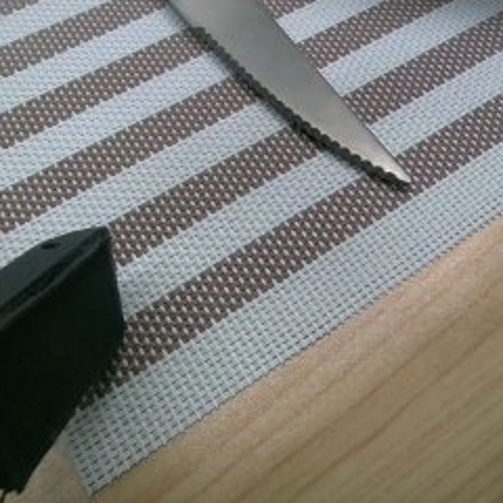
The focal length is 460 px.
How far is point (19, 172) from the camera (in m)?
0.109
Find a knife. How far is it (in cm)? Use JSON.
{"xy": [290, 72], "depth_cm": 11.8}
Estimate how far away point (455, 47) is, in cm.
12.6
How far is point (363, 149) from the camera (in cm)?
10.9
